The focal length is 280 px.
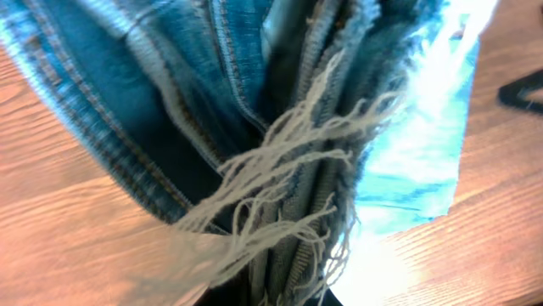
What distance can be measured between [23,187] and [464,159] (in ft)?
1.74

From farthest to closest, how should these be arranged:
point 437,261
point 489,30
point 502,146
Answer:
point 437,261 > point 502,146 > point 489,30

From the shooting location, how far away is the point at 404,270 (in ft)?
1.22

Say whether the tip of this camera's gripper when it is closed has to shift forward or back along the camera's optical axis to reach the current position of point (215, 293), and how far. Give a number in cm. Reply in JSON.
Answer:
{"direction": "back", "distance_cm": 3.6}

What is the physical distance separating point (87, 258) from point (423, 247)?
433 mm

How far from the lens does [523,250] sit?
0.38 meters

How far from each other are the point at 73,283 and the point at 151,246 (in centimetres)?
11.3

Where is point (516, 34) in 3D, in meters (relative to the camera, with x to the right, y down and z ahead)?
(0.279, -0.136, 0.312)

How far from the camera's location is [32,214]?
0.32 metres

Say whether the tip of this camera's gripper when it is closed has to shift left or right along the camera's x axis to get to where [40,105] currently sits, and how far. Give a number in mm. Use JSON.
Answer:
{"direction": "left", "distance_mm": 252}

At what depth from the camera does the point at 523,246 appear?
1.231 ft

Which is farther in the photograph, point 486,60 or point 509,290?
point 509,290

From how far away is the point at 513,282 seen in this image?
0.39 metres

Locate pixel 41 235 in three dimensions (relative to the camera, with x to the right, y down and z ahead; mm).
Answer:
(-279, 99, 329)

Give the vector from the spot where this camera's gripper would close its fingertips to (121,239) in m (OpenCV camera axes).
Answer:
(-0.184, 0.071, 0.241)

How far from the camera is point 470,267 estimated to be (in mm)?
377

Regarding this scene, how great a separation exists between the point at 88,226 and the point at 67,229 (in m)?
0.03

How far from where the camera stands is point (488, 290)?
0.39m

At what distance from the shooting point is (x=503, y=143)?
34.0cm

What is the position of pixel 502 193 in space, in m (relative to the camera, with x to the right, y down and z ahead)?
(0.300, 0.051, 0.355)

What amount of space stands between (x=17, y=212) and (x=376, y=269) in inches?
17.74

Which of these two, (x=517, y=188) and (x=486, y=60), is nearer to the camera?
(x=486, y=60)

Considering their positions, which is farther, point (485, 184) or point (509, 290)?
point (509, 290)

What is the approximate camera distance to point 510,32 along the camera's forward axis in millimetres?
311

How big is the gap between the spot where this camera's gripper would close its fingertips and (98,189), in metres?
0.30

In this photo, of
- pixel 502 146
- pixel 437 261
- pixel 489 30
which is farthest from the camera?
pixel 437 261

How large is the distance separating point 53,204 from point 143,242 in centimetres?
11.3
